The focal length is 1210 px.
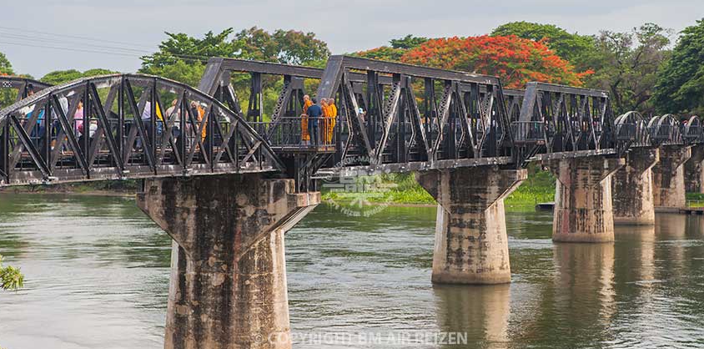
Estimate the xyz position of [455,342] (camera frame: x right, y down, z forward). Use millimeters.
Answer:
(3791, 6135, 44051)

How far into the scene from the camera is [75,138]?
26738 mm

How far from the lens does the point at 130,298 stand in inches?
2059

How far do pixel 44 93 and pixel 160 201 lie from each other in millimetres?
10964

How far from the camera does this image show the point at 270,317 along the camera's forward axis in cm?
3573

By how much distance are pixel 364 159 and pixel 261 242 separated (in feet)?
24.1

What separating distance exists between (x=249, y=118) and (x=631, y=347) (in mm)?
15764

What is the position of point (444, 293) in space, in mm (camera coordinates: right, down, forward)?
(4189, 5402, 54867)

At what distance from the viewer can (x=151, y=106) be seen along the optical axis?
2902cm

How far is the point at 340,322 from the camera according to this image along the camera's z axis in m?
46.3

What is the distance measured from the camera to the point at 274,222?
3541 cm

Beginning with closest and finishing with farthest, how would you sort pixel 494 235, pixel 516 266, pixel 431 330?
pixel 431 330 → pixel 494 235 → pixel 516 266

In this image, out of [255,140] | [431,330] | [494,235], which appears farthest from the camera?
[494,235]

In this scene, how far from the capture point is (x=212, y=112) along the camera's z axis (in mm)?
32041

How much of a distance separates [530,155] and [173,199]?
93.3 ft

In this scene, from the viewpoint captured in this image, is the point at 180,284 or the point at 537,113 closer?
the point at 180,284

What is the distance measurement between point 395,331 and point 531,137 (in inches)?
764

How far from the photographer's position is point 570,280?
200 feet

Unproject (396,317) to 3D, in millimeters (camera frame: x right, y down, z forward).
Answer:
(1780, 5706, 48162)

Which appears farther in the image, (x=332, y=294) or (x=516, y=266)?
(x=516, y=266)

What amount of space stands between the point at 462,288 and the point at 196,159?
78.6 feet

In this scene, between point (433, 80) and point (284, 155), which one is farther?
point (433, 80)

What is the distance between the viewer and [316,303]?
51.1 metres
